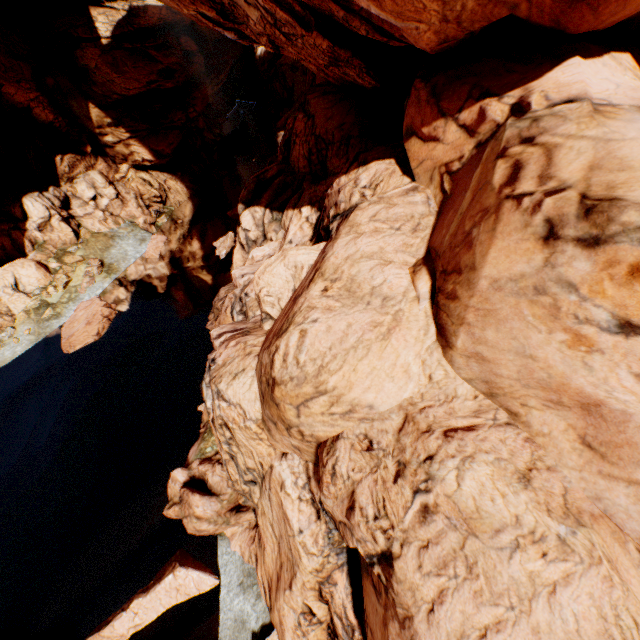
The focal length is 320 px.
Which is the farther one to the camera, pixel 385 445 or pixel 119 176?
pixel 119 176

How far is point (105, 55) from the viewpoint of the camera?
26016 mm

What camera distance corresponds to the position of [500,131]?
678 cm

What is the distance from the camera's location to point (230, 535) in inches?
485

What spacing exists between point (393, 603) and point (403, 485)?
5.26ft

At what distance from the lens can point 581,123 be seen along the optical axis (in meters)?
5.70

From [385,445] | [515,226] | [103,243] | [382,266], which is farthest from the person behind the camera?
[103,243]

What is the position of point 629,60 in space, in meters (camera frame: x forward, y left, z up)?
(7.36, -7.12, 5.97)

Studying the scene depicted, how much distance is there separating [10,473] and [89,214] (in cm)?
2234

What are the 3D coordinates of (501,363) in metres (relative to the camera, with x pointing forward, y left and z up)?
(5.58, -3.16, -0.76)

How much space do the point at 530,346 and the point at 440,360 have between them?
1.62 metres

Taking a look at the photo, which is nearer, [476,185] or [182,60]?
[476,185]

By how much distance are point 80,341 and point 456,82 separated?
25.7m

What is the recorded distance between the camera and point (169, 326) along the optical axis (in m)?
21.7

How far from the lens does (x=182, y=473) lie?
13.7 m

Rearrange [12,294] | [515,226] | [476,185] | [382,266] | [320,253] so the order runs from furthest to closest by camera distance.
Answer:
[12,294] → [320,253] → [382,266] → [476,185] → [515,226]

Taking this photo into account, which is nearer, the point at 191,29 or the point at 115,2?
the point at 115,2

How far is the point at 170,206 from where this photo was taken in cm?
3444

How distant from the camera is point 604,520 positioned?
4441mm

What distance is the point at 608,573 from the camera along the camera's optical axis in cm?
398

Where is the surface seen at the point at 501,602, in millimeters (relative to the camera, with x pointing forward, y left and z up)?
(4090, -2320, -3611)

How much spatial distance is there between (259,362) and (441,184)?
262 inches

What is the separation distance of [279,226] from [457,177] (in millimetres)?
11626
